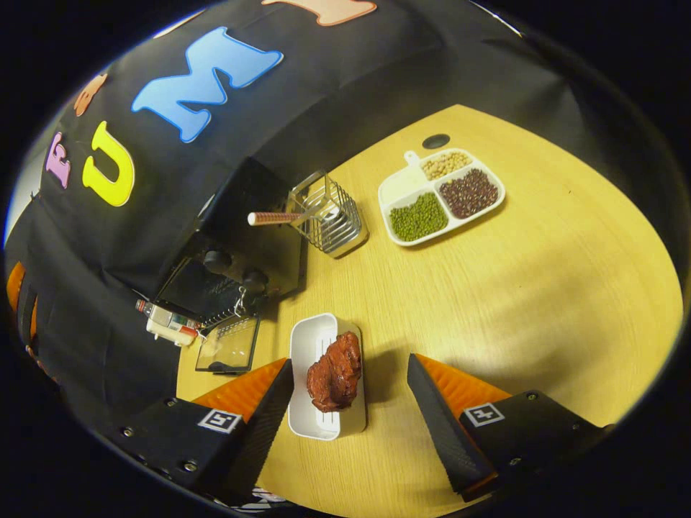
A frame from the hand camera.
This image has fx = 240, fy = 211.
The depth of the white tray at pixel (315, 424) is 19.1 cm.
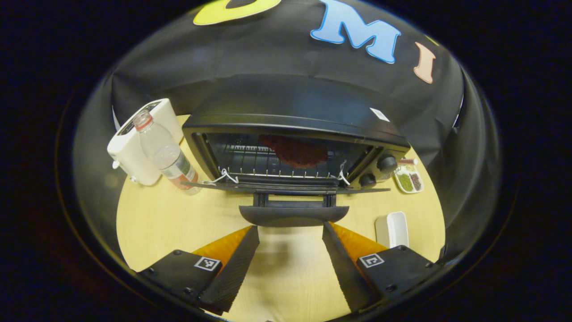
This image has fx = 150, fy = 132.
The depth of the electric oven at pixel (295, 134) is 13.4 cm.
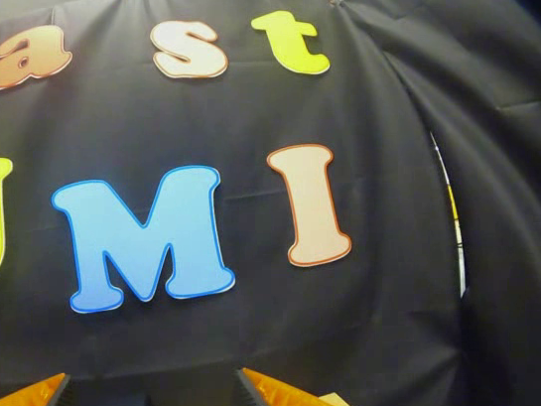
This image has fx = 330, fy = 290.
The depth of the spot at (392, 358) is 73.8 cm.
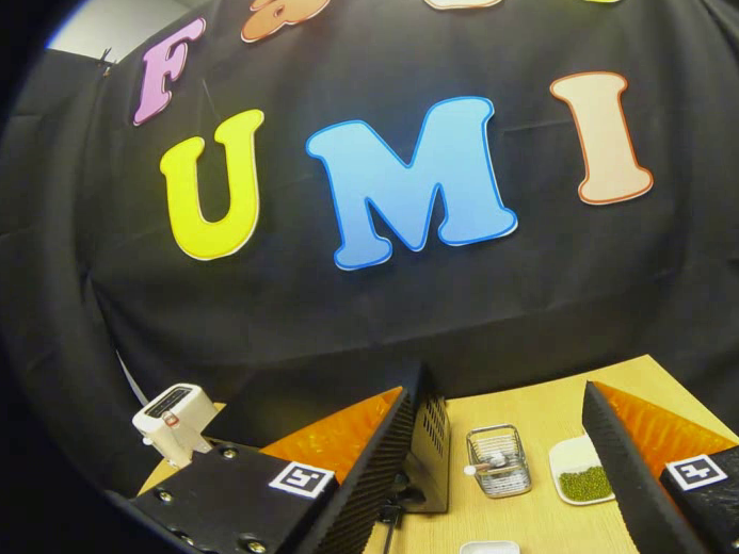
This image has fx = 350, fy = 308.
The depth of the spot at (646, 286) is 51.8 cm.
